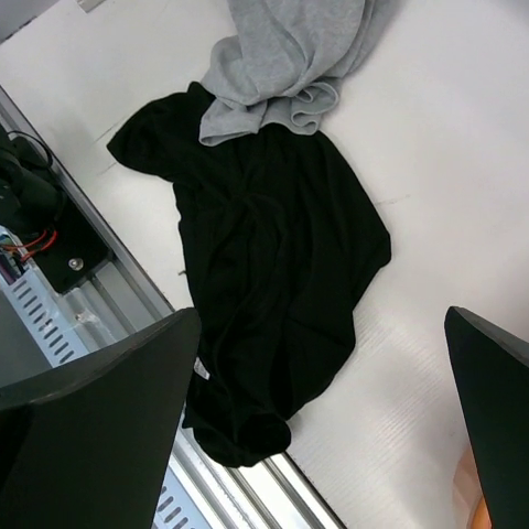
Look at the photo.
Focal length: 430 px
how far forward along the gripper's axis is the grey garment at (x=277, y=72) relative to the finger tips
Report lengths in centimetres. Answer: 34.3 centimetres or so.
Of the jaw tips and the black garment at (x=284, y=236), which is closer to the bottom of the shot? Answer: The jaw tips are closer to the bottom edge than the black garment at (x=284, y=236).
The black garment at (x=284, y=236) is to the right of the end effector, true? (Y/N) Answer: N
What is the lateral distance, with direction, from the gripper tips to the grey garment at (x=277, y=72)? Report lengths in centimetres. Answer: Roughly 4.6 centimetres left.
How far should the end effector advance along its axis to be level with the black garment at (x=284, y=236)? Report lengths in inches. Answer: Something like 7.4 inches.
